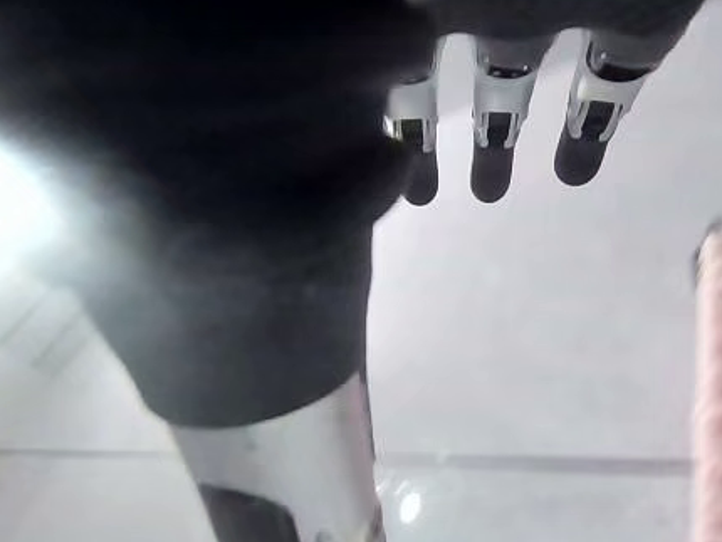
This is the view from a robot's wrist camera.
Out of the spot at pixel (417, 34) and the spot at pixel (294, 500), closest to the camera is the spot at pixel (417, 34).
Straight-line distance, the spot at pixel (324, 304) to the spot at pixel (294, 500): 0.063 m.
In this image, the depth of the spot at pixel (324, 304) is roughly 0.065 m.
Checking the spot at pixel (319, 271) against the spot at pixel (220, 411), the one with less depth is the spot at pixel (319, 271).
Along the camera's viewing axis, the spot at pixel (160, 64) is 0.045 m out.
